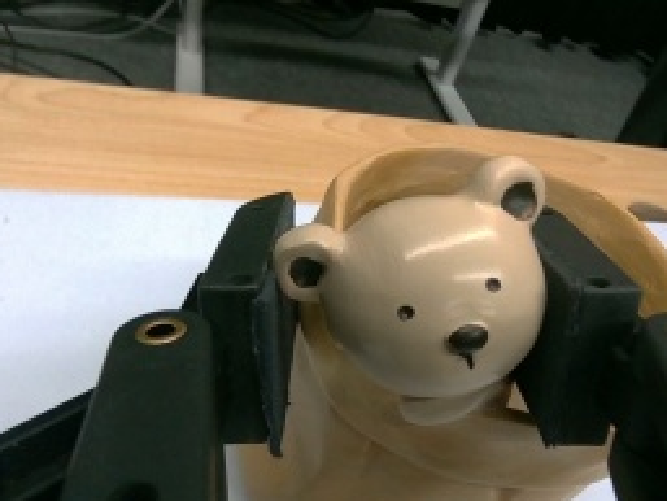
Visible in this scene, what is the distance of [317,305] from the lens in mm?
90

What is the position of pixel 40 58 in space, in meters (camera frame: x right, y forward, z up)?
(-0.686, 1.353, 0.450)

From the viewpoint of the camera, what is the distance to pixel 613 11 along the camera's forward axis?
213.1 cm

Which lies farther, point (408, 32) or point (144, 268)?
point (408, 32)

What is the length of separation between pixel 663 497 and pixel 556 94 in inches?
79.63

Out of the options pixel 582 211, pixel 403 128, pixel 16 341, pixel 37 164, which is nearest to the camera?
pixel 582 211

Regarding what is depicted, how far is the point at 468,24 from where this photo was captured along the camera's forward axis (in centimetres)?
154.7

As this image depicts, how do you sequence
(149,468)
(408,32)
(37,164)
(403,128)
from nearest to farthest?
1. (149,468)
2. (37,164)
3. (403,128)
4. (408,32)

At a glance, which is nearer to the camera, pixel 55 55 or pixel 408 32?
pixel 55 55

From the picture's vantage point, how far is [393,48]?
1.827 meters

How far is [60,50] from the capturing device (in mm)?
1379

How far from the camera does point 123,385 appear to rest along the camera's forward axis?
6.4 centimetres

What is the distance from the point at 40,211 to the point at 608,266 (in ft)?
0.569

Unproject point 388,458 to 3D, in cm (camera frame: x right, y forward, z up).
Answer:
(0.9, 8.8, -3.3)

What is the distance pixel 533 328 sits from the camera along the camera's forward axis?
7.4cm

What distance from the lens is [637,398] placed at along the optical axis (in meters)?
0.069

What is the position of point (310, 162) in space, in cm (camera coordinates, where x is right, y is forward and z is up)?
(-1.1, 27.2, 4.2)

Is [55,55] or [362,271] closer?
[362,271]

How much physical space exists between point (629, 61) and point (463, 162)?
2.605 metres

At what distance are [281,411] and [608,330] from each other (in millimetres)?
48

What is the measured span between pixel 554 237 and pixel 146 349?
0.206 feet

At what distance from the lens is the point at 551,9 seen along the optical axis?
2091 mm

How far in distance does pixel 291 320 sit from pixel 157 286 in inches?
3.92
